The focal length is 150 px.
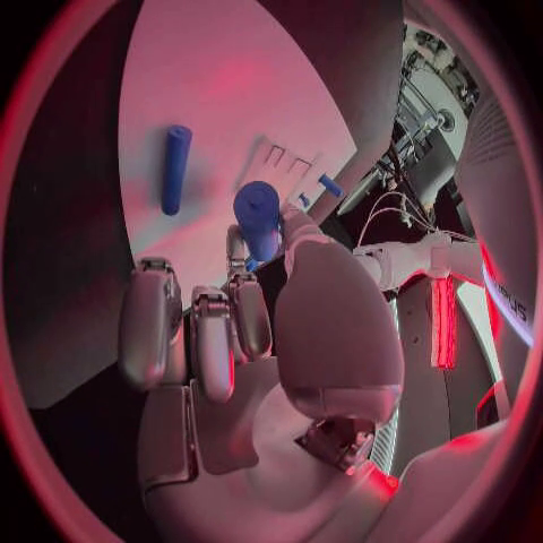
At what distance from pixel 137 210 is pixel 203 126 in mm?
67

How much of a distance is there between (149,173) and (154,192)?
1.5 centimetres

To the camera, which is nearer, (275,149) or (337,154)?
(275,149)

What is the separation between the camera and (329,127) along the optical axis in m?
0.16

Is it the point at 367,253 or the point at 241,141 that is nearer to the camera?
the point at 241,141

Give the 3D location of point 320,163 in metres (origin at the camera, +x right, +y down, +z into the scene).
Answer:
(0.088, -0.143, 0.220)

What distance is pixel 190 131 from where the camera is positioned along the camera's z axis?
6.7 centimetres

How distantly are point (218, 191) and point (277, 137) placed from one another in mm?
72

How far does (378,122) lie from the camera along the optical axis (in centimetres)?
22.7

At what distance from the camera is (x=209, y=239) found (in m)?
0.19

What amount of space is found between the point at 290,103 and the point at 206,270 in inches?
8.92

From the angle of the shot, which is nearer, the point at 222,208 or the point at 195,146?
the point at 195,146

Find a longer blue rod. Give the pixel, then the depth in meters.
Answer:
[174, 169], 0.071 meters

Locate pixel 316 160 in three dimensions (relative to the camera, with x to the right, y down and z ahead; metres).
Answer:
(0.074, -0.136, 0.203)

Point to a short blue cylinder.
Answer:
(257, 218)

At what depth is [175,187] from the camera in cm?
8.0

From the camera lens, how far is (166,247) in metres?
0.14

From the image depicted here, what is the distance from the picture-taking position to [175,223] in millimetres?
125

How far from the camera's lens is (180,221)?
127 mm
